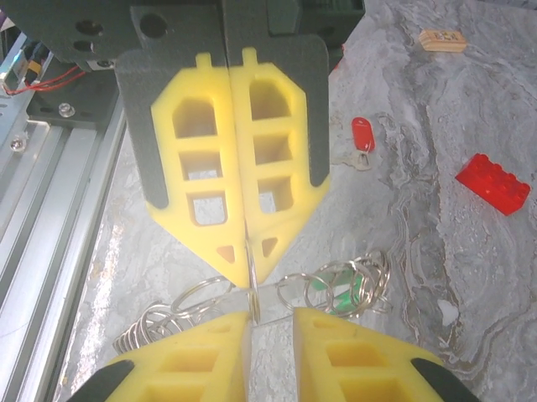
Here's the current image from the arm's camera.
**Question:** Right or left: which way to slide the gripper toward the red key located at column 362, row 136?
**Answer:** right

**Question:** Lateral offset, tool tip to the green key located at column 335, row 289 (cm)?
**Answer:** 5 to the right

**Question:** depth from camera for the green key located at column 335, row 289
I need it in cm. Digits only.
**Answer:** 27

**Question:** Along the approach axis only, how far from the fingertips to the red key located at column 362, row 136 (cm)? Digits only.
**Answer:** 28

